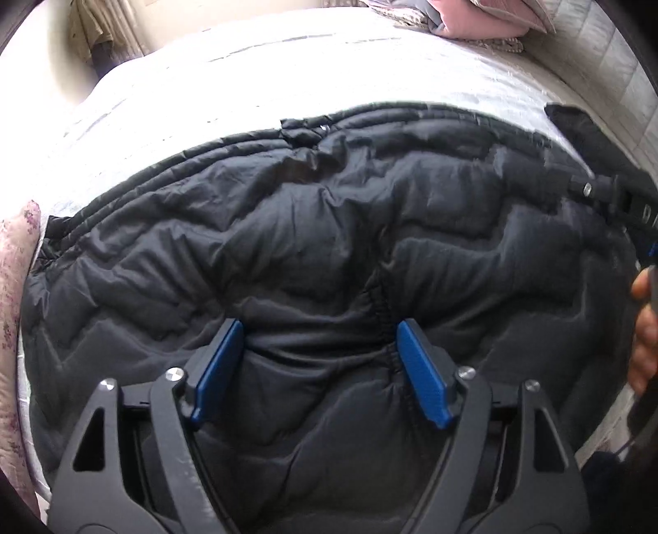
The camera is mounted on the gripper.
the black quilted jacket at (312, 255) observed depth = 4.6 inches
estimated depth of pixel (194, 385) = 2.6 inches
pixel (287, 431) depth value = 3.6 inches
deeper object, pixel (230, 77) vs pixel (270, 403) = pixel (230, 77)
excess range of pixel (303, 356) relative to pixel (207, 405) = 1.7 inches
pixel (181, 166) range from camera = 6.8 inches
